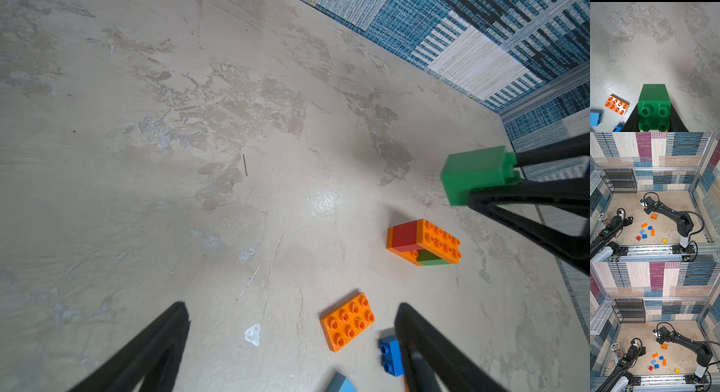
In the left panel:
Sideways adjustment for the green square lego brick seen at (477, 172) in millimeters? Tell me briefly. Best guess: 145mm right.
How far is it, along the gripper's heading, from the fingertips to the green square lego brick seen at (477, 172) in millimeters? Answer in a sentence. That'd be 99mm.
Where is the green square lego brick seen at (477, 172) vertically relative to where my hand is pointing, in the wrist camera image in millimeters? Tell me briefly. 21mm up in the tool frame.
